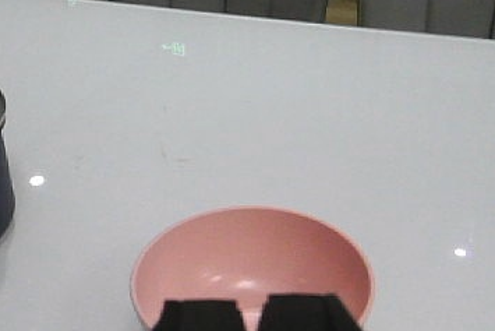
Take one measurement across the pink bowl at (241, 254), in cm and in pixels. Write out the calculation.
Real span ≈ 13.2 cm
Edges: (133, 274), (371, 274)
Span in the image = 371 - 133 = 238 px
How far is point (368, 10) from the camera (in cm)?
122.7
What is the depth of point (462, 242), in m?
0.502
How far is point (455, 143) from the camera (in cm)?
63.3
